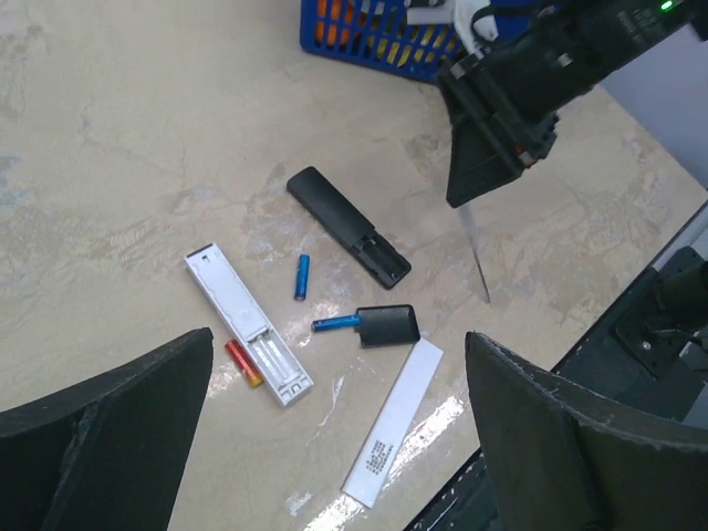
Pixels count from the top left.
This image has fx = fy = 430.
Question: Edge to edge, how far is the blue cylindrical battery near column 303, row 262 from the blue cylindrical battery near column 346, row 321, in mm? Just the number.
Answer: 23

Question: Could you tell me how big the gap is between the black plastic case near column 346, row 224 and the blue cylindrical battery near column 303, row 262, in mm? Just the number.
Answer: 36

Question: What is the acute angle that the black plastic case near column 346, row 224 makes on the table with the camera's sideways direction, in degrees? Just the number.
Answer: 44

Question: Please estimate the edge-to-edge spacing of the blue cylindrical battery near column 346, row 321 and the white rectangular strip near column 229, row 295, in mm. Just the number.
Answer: 34

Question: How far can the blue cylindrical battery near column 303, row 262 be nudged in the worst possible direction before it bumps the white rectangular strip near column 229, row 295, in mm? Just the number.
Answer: 38

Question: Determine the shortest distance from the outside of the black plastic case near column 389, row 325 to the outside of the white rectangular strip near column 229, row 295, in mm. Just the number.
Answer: 61

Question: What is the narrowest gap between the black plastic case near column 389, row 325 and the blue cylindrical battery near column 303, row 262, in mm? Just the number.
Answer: 49

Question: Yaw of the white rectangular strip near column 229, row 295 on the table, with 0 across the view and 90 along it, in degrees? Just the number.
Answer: 52

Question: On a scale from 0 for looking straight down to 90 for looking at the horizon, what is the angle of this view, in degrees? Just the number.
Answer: 29

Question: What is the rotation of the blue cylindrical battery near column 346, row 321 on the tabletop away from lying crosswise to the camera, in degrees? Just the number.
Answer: 13

